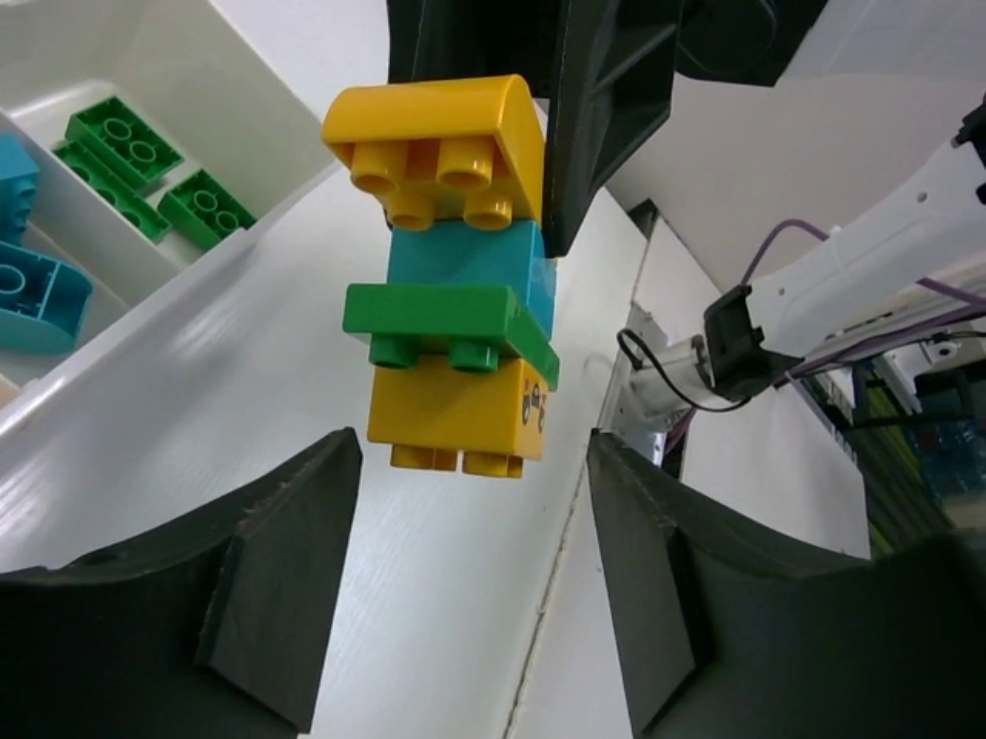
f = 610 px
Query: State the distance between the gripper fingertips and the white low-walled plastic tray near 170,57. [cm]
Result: 33.0
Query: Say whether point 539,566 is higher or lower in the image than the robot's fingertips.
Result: lower
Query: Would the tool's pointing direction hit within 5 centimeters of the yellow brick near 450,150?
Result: no
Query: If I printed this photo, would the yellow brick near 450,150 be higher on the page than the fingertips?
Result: yes
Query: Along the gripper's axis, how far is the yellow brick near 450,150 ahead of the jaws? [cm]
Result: 1.1
